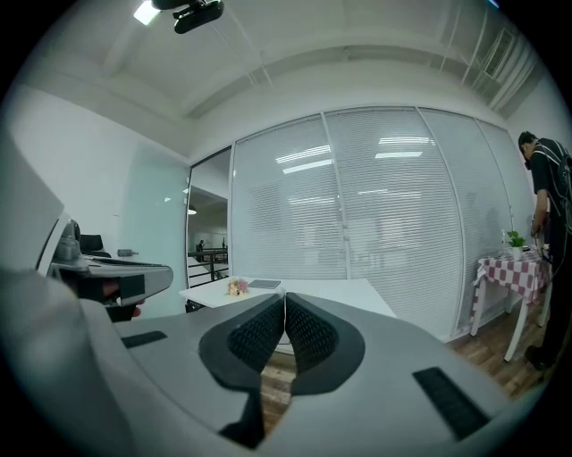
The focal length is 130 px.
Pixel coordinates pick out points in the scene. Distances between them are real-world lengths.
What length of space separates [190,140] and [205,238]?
187.1 centimetres

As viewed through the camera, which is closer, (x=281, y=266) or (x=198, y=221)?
(x=281, y=266)

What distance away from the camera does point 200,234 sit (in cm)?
222.4

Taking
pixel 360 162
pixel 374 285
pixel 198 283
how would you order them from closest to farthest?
1. pixel 374 285
2. pixel 360 162
3. pixel 198 283

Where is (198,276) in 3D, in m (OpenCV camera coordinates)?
(-1.610, 0.912, 2.159)

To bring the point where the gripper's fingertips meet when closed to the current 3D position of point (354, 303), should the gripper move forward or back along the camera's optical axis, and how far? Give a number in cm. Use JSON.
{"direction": "forward", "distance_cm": 44.5}

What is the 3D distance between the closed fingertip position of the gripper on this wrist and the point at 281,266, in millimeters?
1092

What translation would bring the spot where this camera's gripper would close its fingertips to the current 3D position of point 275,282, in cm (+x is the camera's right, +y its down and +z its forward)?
(-6.9, 36.9, 87.0)

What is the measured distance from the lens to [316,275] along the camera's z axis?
41.46 inches

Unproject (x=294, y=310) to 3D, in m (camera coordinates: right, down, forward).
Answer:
(0.006, 0.059, 0.086)

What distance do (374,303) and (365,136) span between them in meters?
1.357

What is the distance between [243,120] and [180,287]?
8.186 feet

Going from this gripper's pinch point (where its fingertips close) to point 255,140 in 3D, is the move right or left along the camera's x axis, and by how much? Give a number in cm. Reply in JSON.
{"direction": "left", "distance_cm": 36.1}

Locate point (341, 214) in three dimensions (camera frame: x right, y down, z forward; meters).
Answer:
(0.452, -0.101, 1.033)

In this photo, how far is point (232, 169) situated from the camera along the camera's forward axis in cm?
148.0

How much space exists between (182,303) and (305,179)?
7.353ft

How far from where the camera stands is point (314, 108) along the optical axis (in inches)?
47.87

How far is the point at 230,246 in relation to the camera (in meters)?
1.368

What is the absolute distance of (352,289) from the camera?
0.722 meters

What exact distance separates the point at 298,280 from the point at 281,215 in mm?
581

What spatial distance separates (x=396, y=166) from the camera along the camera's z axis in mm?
902

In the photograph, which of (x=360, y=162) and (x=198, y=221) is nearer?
(x=360, y=162)

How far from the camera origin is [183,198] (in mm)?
1730

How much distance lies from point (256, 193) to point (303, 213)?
0.534 meters

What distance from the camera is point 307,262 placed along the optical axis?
1089 millimetres

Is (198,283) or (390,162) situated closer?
(390,162)

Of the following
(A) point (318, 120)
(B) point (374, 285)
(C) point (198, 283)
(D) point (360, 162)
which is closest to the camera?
(B) point (374, 285)
